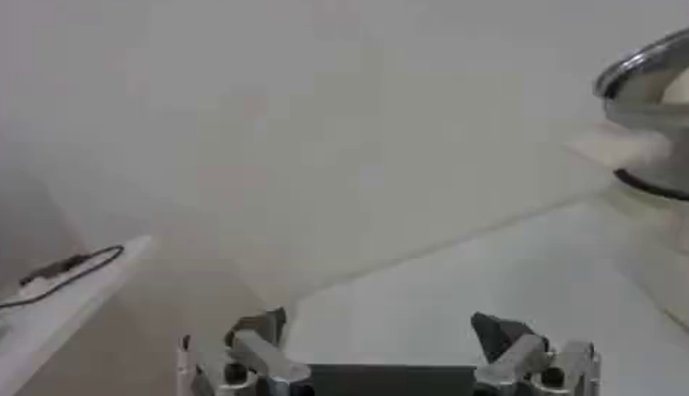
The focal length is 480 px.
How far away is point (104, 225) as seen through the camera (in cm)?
81.6

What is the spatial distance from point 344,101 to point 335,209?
0.171 meters

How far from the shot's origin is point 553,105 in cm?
67.2

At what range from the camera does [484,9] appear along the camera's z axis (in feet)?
2.096

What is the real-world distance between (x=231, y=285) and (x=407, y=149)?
1.253 feet

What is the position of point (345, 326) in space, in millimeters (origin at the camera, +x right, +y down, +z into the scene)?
(2, 179, 669)

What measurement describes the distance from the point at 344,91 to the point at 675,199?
45.7 cm

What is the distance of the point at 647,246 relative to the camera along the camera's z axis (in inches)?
16.74

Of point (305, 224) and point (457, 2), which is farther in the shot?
point (305, 224)

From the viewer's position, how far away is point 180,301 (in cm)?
85.7

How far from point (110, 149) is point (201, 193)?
0.512ft

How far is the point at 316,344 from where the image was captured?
0.657m

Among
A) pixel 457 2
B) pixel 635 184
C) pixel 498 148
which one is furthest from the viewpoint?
pixel 498 148

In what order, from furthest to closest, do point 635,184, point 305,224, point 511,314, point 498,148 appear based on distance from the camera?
point 305,224 → point 498,148 → point 511,314 → point 635,184

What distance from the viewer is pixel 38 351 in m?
0.436

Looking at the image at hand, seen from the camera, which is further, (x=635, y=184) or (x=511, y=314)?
(x=511, y=314)

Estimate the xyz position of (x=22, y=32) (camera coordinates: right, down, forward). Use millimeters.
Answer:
(-473, -243, 717)

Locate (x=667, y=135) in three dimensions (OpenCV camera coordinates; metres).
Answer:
(0.222, -0.043, 0.324)

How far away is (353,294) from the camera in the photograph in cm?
74.4

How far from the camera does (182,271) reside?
833 mm

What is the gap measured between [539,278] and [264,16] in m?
0.502

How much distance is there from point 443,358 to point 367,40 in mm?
428

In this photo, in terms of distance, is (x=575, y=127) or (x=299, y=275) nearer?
(x=575, y=127)
